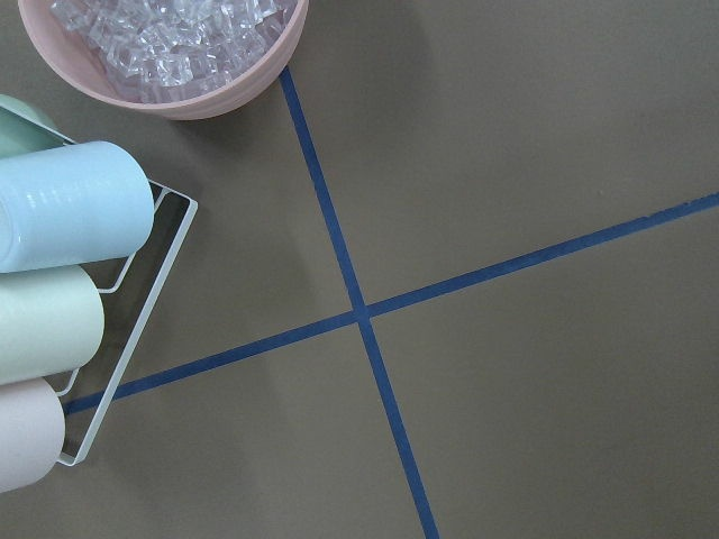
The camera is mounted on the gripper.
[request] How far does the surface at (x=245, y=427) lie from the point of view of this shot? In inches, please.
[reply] 15.9in
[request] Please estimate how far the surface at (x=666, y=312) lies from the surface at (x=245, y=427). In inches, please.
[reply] 13.2in
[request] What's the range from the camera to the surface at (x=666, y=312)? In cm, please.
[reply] 39.7cm
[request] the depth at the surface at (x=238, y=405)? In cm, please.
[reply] 40.5cm
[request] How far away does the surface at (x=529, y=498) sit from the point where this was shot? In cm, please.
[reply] 39.2cm
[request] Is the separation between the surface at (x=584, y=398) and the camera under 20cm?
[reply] nope
